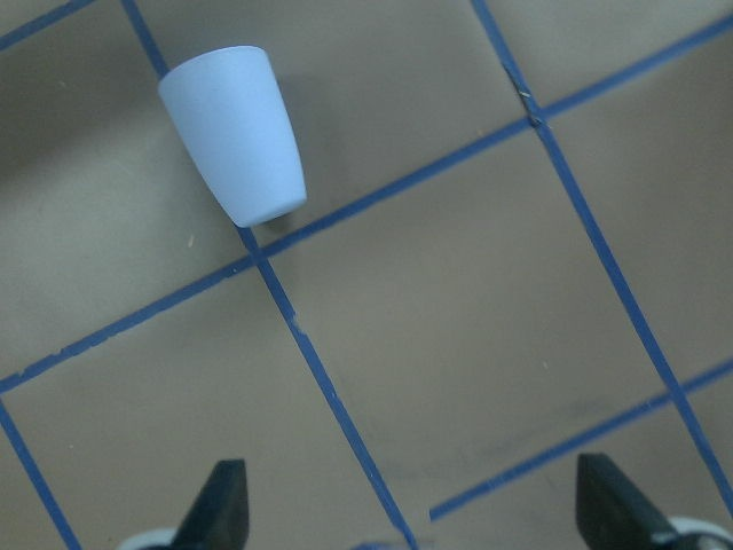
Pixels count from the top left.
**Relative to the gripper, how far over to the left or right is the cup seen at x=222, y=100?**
Left: 10.7 cm

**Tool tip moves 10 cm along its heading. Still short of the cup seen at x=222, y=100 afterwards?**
Yes

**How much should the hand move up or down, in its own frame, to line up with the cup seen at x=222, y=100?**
Up: 15.1 cm

